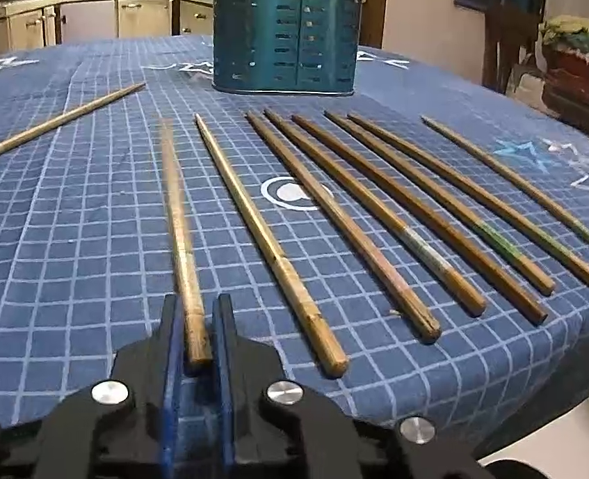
Question: the teal perforated utensil holder at pixel [286, 19] further than 22 centimetres from cam
Answer: Yes

Question: In this image, which is closer: pixel [15, 315] or pixel [373, 134]?
Answer: Pixel [15, 315]

Question: Between pixel [341, 316] and pixel [309, 409], which is nearer the lens?
Answer: Pixel [309, 409]

Question: How far into the scene is pixel [132, 294], counting from the camera? Round it.
Answer: 14 centimetres

Question: From this vantage point, how far off is pixel [297, 400]? Round it.
Answer: 8 centimetres

Question: From this vantage point, how far off is pixel [451, 339]? Round it.
Answer: 14 centimetres

Question: Now find how far pixel [451, 339] is from the teal perforated utensil holder at pixel [286, 19]. Round it.
Answer: 32 centimetres

